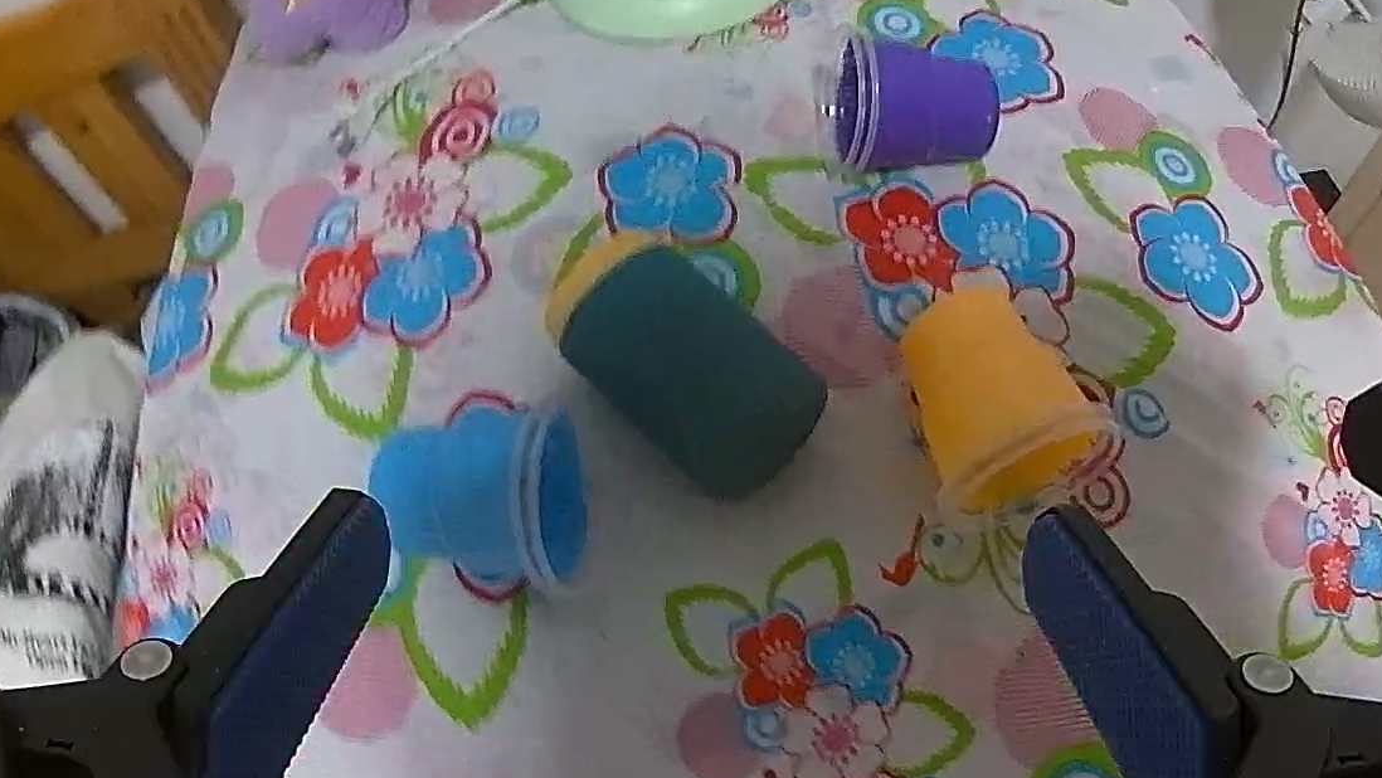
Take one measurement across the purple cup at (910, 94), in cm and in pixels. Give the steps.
Real size ≈ 6.1 cm
Edge pixels: (910, 44), (910, 166)
Apparent size = 166 − 44 = 122 px
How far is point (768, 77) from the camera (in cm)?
44.8
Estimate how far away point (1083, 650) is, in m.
0.09
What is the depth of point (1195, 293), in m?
0.35
